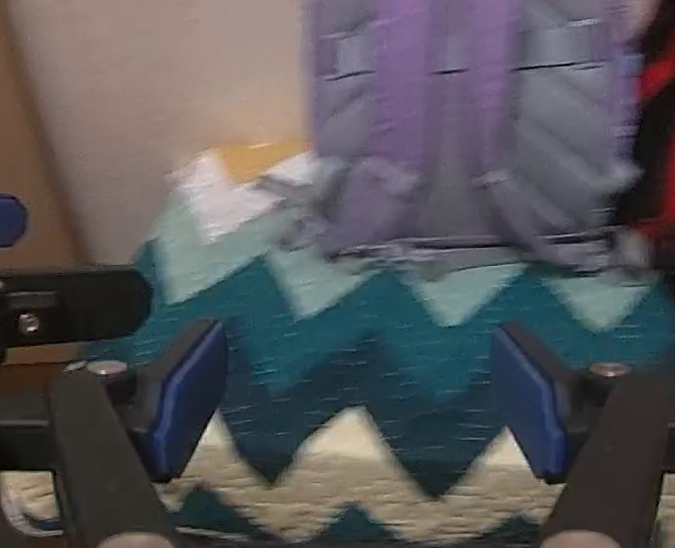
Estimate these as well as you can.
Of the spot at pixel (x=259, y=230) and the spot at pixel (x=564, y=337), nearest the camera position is the spot at pixel (x=564, y=337).
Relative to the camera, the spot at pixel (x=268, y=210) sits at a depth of 91.6 cm.
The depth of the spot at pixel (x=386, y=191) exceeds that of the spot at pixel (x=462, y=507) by 14.7 cm.
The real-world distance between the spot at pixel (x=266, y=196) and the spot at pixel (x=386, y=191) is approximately 21.0 cm.
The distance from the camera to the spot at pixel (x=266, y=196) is 93.6 cm.
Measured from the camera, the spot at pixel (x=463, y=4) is 70.8 cm away.
